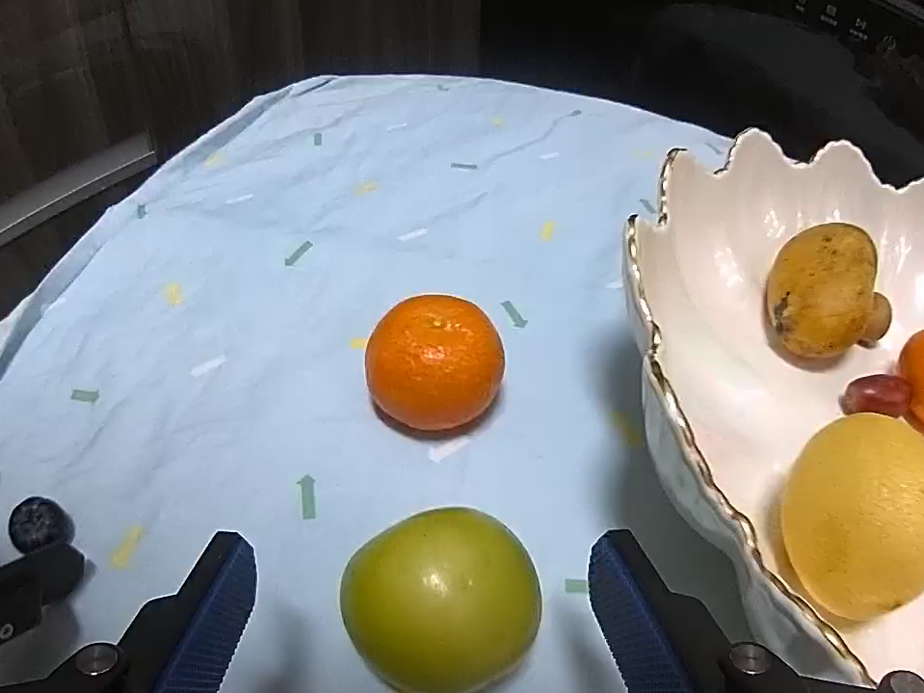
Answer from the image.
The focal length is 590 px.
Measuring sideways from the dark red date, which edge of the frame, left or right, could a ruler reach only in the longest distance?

left

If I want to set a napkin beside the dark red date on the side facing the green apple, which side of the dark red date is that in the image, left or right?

left

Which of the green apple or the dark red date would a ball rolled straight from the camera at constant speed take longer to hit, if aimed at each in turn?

the dark red date

